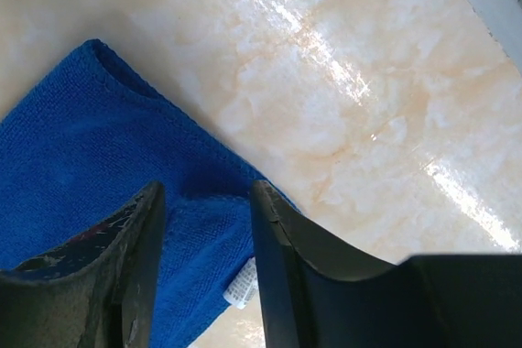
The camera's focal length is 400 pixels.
Relative to my fingertips, how far to the side is the blue towel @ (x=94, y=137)?
A: 2 in left
B: 2 in right
A
Would moving the gripper 0.31 in in its pointing direction leave it still before the blue towel?
A: Yes
B: No
A
